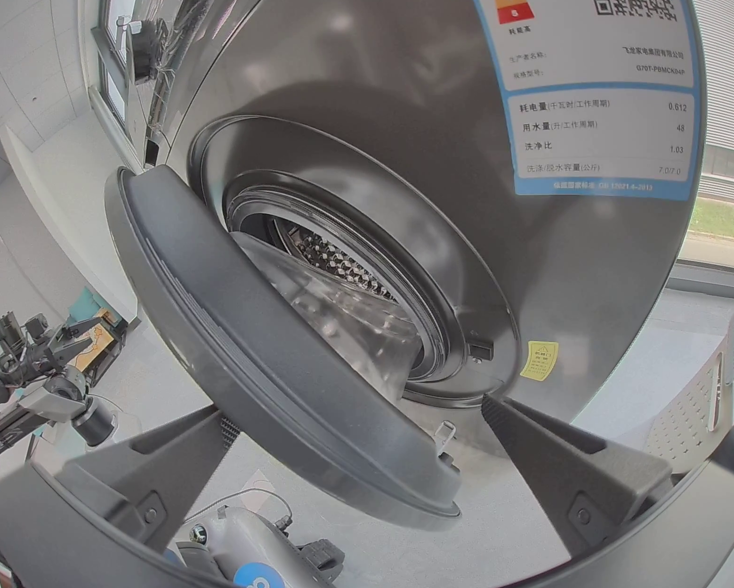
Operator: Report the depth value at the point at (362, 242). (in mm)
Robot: approx. 164mm
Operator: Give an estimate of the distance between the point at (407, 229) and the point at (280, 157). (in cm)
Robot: approx. 9.1cm
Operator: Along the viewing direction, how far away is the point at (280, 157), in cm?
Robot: approx. 13.3cm
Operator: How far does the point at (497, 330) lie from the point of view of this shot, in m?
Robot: approx. 0.149m
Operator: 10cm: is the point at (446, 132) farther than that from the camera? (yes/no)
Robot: no
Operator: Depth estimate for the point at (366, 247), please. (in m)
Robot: approx. 0.166m
